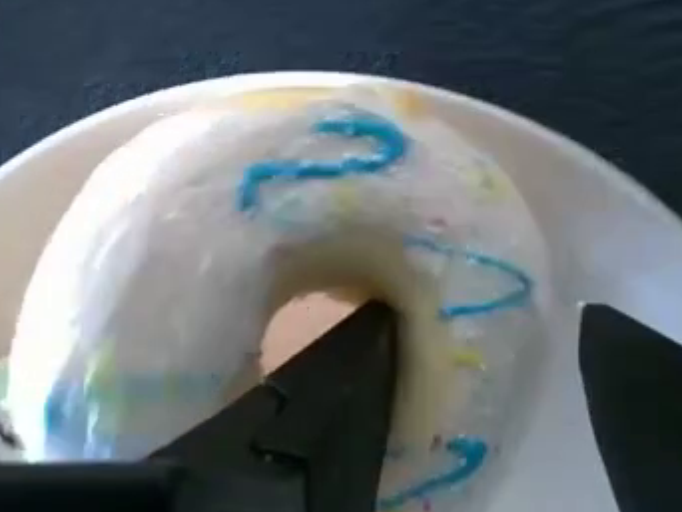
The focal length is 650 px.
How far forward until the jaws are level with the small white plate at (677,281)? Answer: The approach-axis offset between the TCP and the small white plate at (677,281) is 2.0cm.
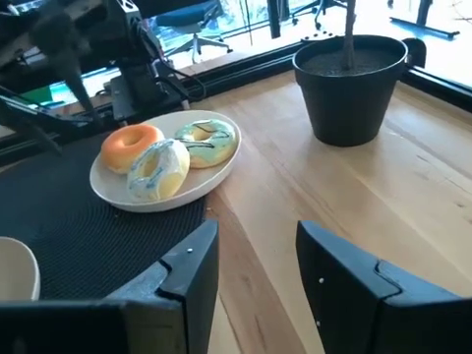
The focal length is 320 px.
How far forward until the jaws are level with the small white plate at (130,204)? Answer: The approach-axis offset between the TCP and the small white plate at (130,204) is 21.1cm.
